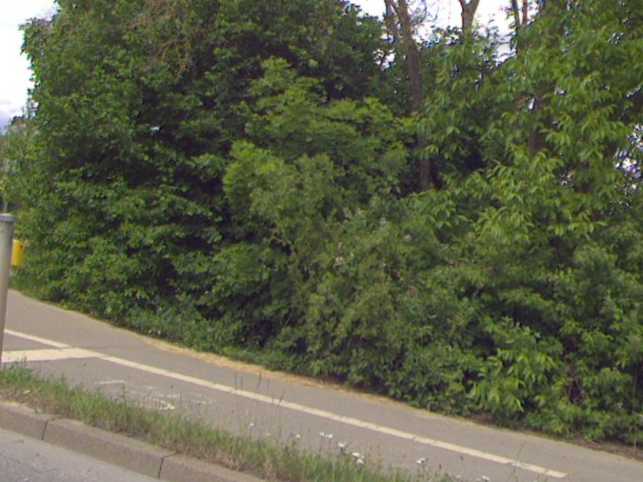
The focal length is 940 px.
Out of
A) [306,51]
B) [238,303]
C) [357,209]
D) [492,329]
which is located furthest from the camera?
[306,51]

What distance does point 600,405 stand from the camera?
33.3ft

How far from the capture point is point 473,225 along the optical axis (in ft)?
39.1

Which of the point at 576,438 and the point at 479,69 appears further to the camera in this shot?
the point at 479,69

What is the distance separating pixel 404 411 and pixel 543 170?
297cm

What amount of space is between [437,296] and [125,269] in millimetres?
4731

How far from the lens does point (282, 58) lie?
546 inches

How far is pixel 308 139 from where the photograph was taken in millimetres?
11504

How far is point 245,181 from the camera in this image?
38.1 ft

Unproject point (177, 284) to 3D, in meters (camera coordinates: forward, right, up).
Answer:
(13.16, -2.00, -0.58)

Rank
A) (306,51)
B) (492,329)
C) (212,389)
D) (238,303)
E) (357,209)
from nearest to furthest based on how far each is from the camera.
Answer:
(212,389) < (492,329) < (357,209) < (238,303) < (306,51)

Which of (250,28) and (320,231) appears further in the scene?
(250,28)

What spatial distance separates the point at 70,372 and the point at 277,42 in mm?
6166

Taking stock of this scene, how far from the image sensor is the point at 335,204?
11705 mm

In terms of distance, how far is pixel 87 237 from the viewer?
13938mm

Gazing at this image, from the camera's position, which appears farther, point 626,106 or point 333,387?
point 626,106

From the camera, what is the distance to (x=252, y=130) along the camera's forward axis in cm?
1241

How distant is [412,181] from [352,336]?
3.66 m

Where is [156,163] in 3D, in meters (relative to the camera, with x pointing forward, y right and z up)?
(13.77, -2.38, 1.08)

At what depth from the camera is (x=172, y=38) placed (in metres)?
14.2

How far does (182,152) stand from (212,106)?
1073 mm

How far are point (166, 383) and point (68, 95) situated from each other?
22.9ft

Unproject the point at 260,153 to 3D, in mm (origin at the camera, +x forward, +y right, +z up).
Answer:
(11772, -759, 1044)
